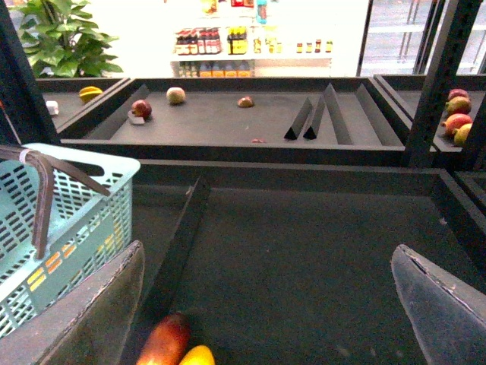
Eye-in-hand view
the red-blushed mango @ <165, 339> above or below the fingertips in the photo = below
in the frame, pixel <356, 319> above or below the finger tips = below
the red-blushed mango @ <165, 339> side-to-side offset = 12.1 centimetres to the left
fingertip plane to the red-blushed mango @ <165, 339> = 18.7 centimetres
